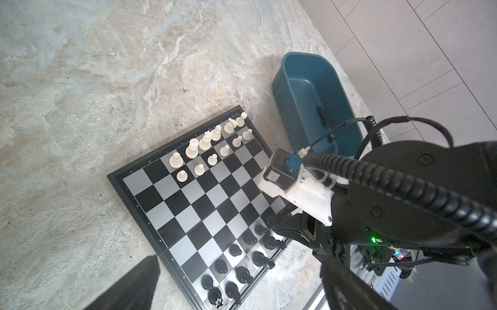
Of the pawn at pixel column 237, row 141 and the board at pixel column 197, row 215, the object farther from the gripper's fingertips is the pawn.
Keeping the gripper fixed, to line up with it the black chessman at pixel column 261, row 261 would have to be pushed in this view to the left.
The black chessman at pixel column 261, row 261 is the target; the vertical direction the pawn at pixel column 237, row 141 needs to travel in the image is down.
